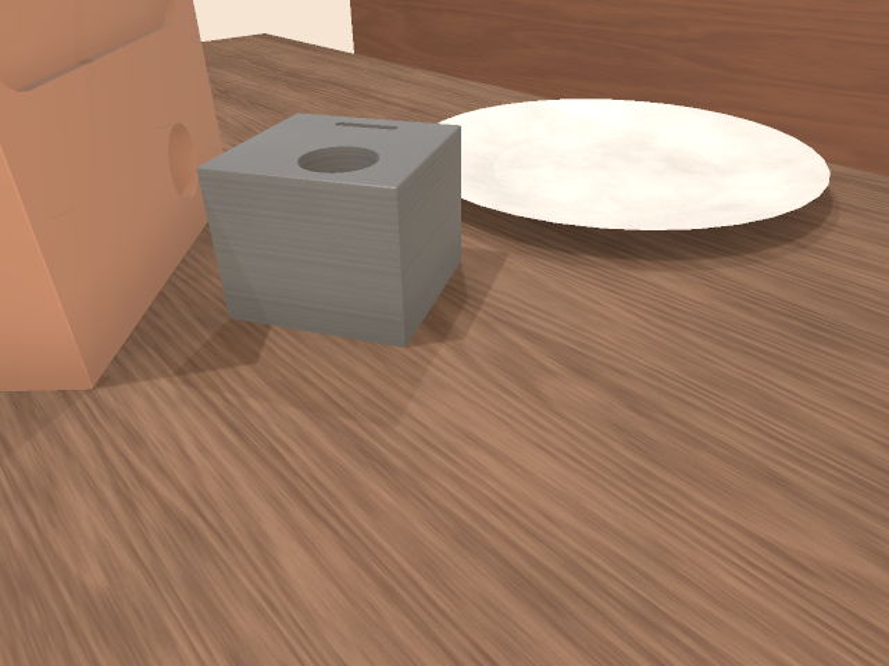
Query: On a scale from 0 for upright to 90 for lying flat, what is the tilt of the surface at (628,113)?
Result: 76°.
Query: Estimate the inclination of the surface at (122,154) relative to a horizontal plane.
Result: 90°.
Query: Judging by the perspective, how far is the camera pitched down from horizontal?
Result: 33°.
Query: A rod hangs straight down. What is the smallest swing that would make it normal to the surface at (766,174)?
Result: 14°.
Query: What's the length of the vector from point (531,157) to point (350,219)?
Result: 0.25 m.
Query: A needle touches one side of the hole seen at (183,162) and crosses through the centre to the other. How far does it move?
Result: 0.04 m.
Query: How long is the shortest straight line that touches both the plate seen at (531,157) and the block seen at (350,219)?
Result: 0.03 m.
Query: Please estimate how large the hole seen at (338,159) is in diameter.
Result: 0.03 m.
